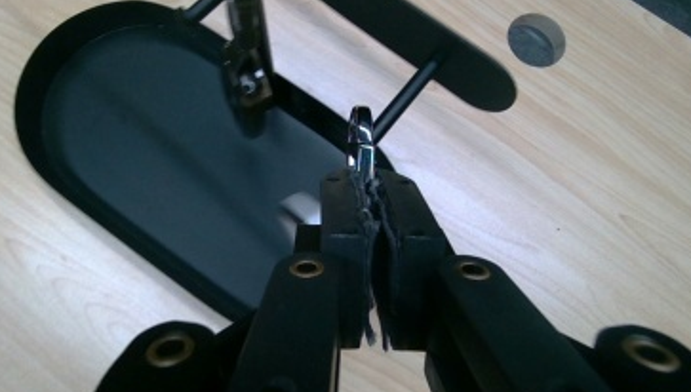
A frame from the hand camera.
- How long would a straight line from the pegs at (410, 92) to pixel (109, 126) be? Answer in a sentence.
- distance from the pegs at (410, 92) to pixel (109, 126) is roughly 27.2 centimetres
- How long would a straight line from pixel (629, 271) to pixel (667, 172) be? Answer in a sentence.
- distance from pixel (629, 271) to pixel (667, 172) is roughly 8.9 centimetres
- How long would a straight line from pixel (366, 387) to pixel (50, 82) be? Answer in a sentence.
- distance from pixel (366, 387) to pixel (50, 82) is roughly 32.2 centimetres
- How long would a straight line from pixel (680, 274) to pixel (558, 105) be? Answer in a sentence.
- distance from pixel (680, 274) to pixel (558, 105) is roughly 15.7 centimetres
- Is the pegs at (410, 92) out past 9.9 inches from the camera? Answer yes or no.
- No
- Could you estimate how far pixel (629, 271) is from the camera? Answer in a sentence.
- Relative to the camera, pixel (629, 271) sits at a depth of 31.9 centimetres.
